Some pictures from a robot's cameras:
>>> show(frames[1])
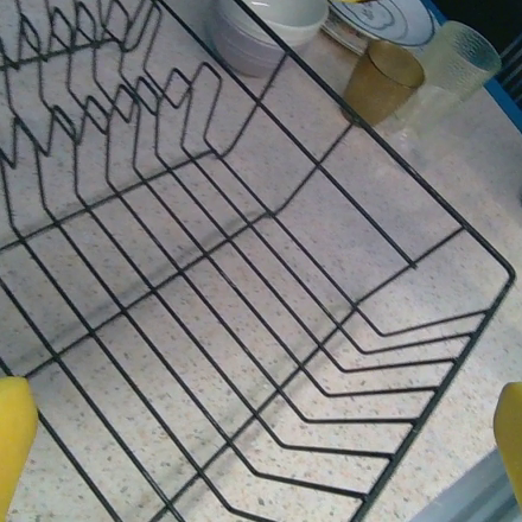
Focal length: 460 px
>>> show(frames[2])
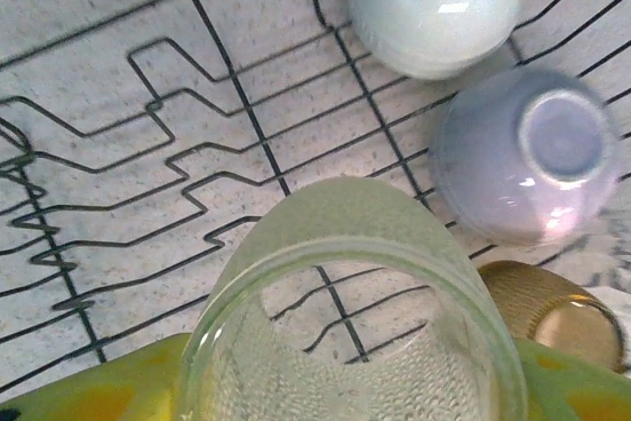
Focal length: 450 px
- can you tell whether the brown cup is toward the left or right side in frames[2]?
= right
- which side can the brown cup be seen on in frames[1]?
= right
